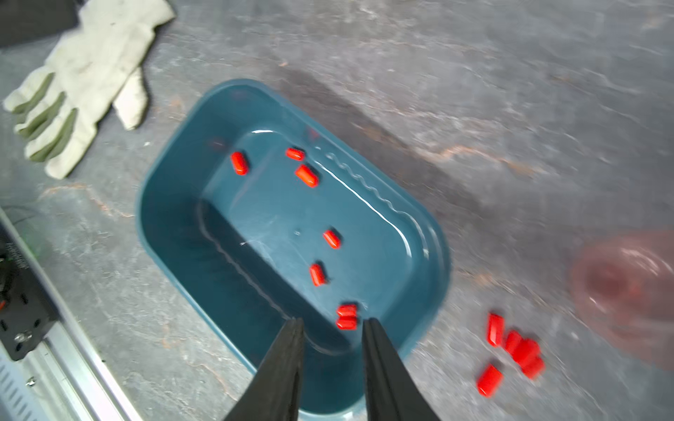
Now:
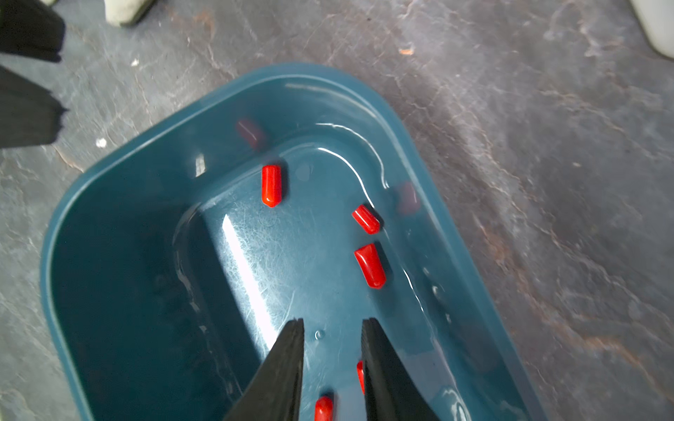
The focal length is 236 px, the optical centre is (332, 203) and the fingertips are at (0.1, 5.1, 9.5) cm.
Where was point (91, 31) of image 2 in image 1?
[119, 140]
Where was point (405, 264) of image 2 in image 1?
[326, 166]
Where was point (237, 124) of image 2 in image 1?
[207, 141]
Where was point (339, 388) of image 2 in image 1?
[320, 257]
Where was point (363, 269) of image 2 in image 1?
[303, 180]
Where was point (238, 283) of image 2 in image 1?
[241, 227]
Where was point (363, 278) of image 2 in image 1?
[307, 186]
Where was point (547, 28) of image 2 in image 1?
[345, 17]
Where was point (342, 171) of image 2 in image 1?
[273, 136]
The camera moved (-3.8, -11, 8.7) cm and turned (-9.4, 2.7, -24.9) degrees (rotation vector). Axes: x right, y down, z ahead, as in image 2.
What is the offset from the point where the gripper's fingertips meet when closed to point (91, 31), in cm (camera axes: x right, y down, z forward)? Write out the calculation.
Match in image 1: (119, 140)
Lens distortion: small
With the camera's turn undone = (119, 140) rotated by (9.4, -2.7, 24.9) degrees = (139, -8)
Parallax in x = 139 − 91 = 48 px
Pixels from centre = 139 − 332 = -193 px
Depth = (focal length × move right − pixels from centre × move ahead) / parallax = (236 × (-3.8) − (-193) × 8.7) / 48 = (-896.8 − (-1679.1)) / 48 = 782.3 / 48 = 16.3 cm
Right of the camera ≈ -16.7 cm
Down from the camera ≈ -11.1 cm
Offset = (right, down, depth) − fingertips = (-16.7, -11.1, 16.3) − (0.1, 5.1, 9.5) = (-16.8, -16.2, 6.8) cm
Would the fingertips close on that exact spot? no
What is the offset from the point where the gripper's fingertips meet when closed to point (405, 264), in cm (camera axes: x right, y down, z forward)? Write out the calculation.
Match in image 1: (326, 166)
Lens distortion: small
With the camera's turn undone = (326, 166) rotated by (9.4, -2.7, 24.9) degrees = (340, 125)
Parallax in y = 125 − 264 = -139 px
Pixels from centre = 125 − 203 = -78 px
Depth = (focal length × move down − pixels from centre × move ahead) / parallax = (236 × (-11) − (-78) × 8.7) / (-139) = (-2596 − (-678.6)) / (-139) = -1917.4 / (-139) = 13.8 cm
Right of the camera ≈ 4.3 cm
Down from the camera ≈ 3.3 cm
Offset = (right, down, depth) − fingertips = (4.3, 3.3, 13.8) − (0.1, 5.1, 9.5) = (4.2, -1.8, 4.3) cm
Would the fingertips close on that exact spot? no
